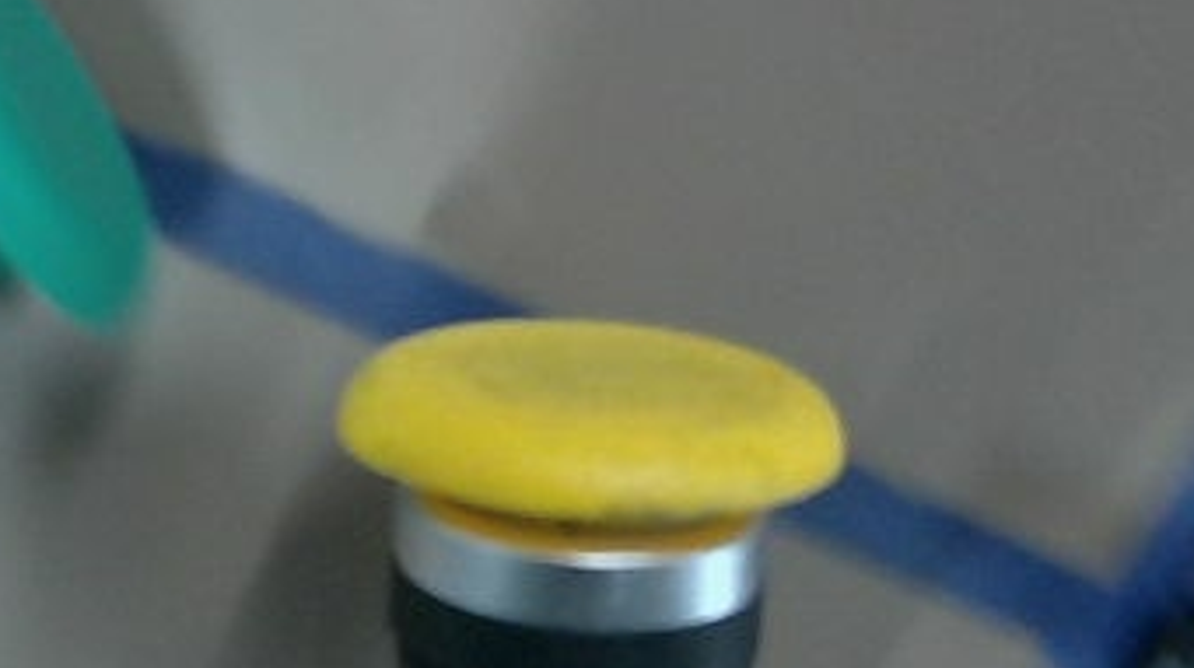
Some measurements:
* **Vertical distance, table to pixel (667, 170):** 0.000 m
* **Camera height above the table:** 0.178 m
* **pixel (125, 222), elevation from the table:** 0.024 m
